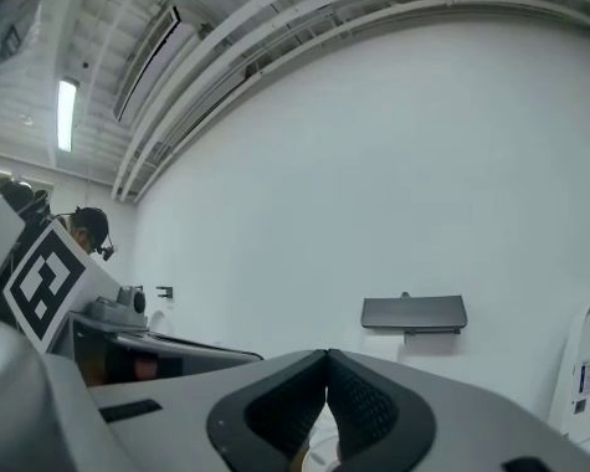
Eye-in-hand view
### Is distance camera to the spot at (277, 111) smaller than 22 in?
No

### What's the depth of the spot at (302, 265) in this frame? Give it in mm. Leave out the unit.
732

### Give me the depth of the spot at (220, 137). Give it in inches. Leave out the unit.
57.2

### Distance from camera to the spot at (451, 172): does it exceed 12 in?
Yes

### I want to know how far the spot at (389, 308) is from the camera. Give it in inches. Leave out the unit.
18.0

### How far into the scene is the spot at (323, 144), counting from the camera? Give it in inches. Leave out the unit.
31.8

